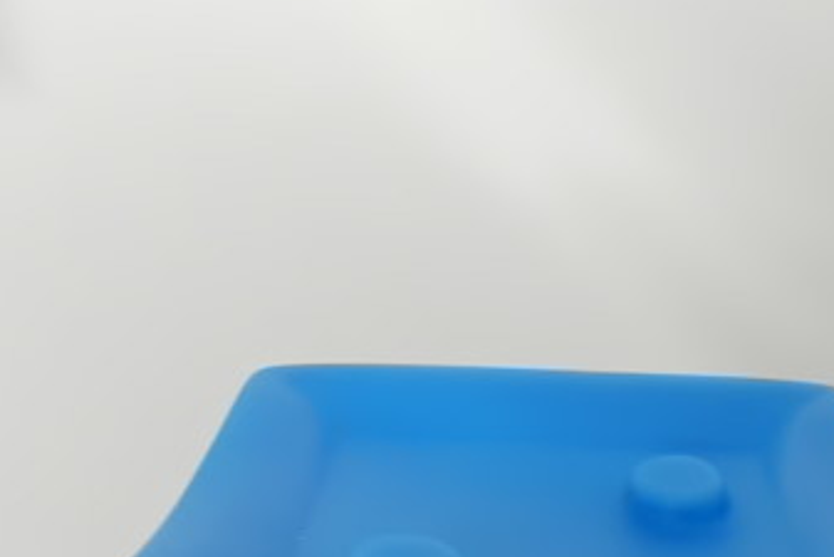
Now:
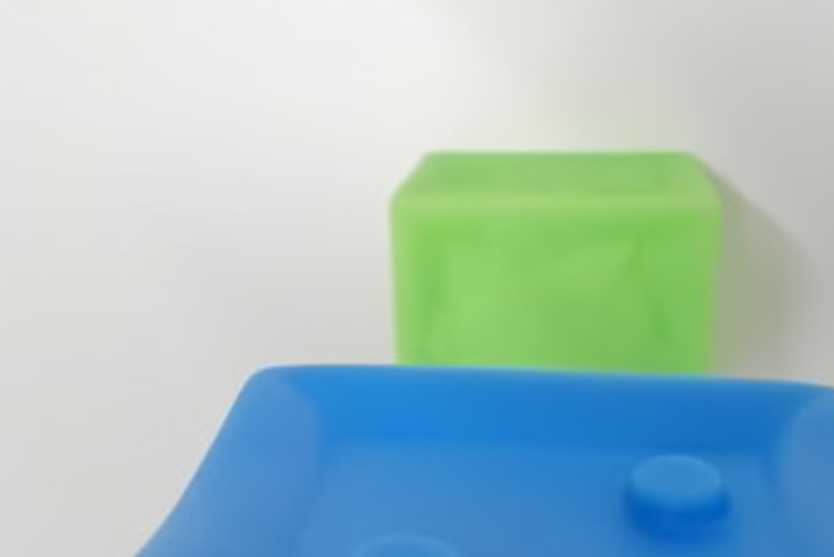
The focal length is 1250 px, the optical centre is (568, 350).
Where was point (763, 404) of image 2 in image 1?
moved
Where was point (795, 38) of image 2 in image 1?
out of view
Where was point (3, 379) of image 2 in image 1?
out of view
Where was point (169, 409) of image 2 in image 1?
out of view
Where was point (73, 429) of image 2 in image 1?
out of view
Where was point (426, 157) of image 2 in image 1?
out of view
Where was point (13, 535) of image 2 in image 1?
out of view
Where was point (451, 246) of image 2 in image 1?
out of view
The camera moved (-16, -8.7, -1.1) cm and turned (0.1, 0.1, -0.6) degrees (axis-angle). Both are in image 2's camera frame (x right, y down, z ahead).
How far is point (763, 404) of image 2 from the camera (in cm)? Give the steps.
Same point in image 1: it moved, so can't triangulate
Estimated depth ≈ 10.5 cm
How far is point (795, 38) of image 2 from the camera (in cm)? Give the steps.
Same point in image 1: out of view, so can't triangulate
Estimated depth ≈ 24.2 cm
